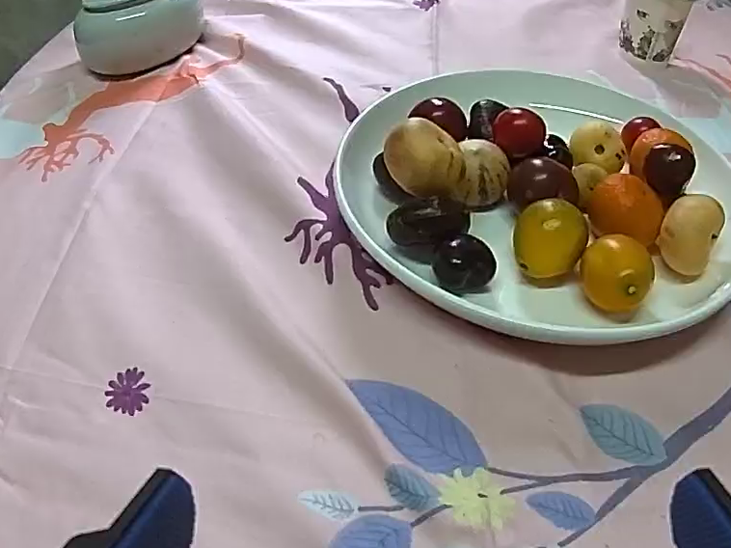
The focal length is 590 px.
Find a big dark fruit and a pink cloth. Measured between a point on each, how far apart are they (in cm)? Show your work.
Big dark fruit: at (465, 263), depth ≈ 28.8 cm
Pink cloth: at (121, 281), depth ≈ 31.1 cm
Gap across the image ≈ 19.5 cm
Depth gap = 31.1 − 28.8 = 2.3 cm
Total distance = √(gap across the image² + depth gap²) = √(19.5² + 2.3²) = 19.6 cm
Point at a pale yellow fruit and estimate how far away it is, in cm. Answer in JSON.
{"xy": [695, 220], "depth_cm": 29.4}
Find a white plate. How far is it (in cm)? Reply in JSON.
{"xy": [572, 102], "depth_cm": 41.8}
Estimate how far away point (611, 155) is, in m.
0.352
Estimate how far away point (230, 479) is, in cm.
23.6
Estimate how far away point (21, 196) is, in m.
0.364
